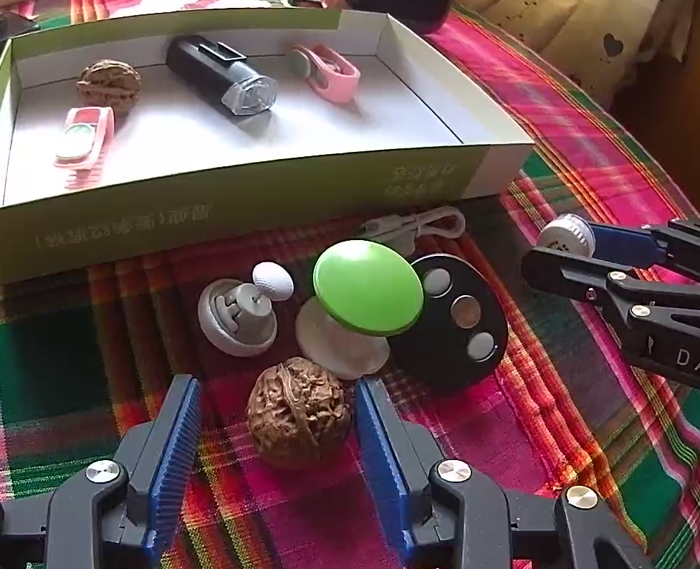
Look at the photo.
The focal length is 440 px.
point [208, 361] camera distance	13cm
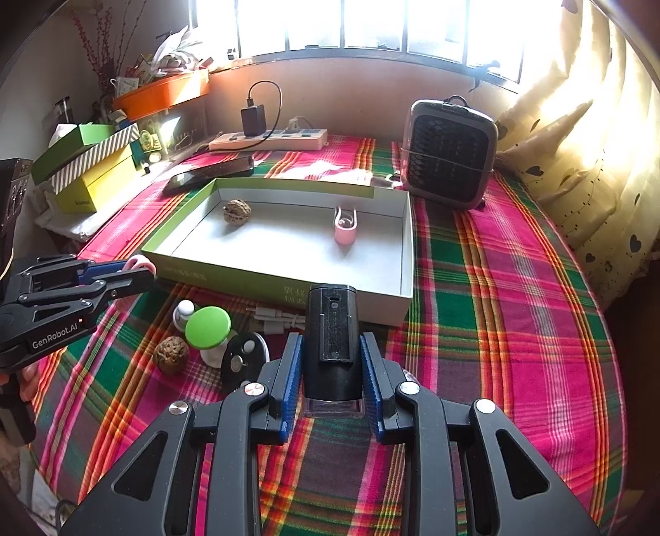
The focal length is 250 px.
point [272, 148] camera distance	45cm
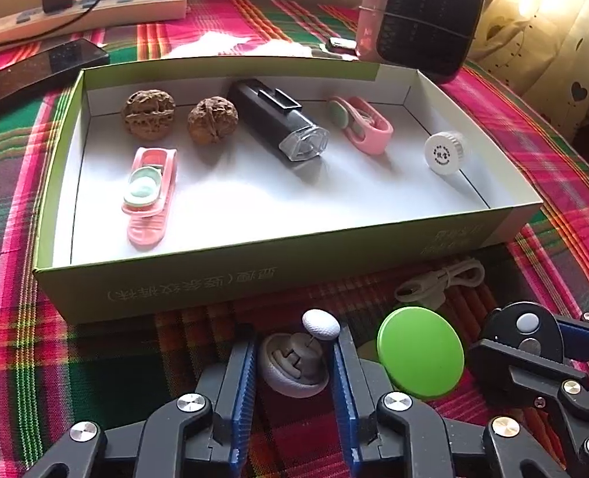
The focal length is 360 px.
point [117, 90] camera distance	19cm
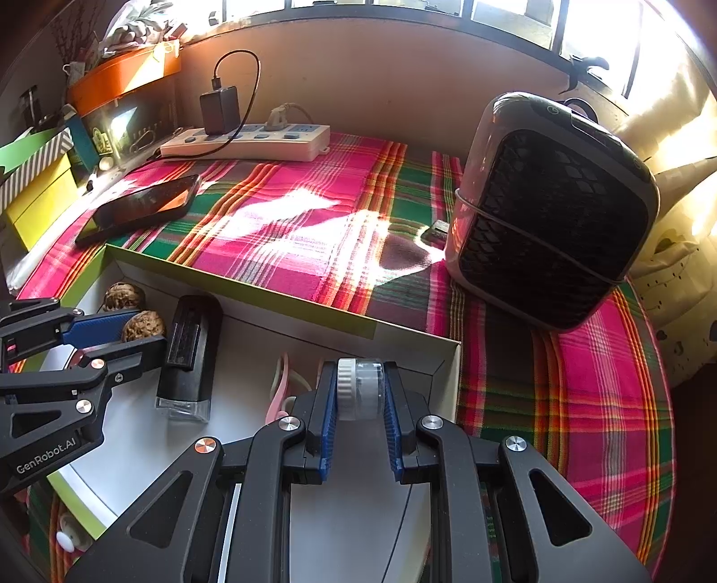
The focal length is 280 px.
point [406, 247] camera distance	20cm
